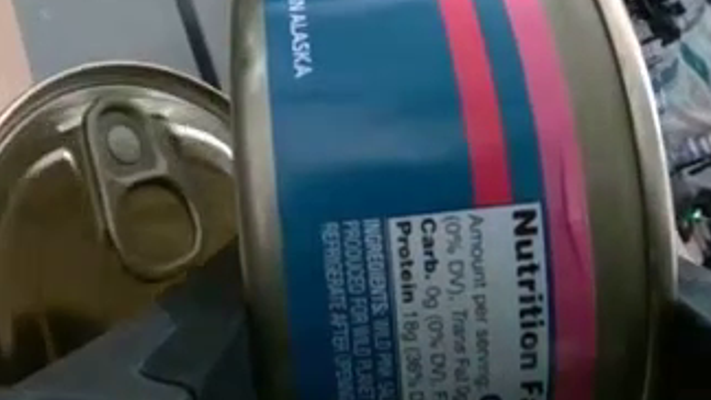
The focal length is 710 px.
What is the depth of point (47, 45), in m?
1.708
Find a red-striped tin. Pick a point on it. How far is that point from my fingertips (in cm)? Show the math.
Where the fingertips would meet: at (443, 244), depth ≈ 10.9 cm
Red-striped tin: at (455, 192), depth ≈ 7.6 cm
Forward = object depth − fingertip depth = 7.6 − 10.9 = -3.3 cm
Right of the fingertips ≈ -0.2 cm
Down from the fingertips ≈ -1.1 cm
Total distance = √(forward² + right² + down²) = √((-3.3)² + (-0.2)² + (-1.1)²) = 3.5 cm
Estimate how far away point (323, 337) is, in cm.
7.6
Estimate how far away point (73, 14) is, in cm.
182.4
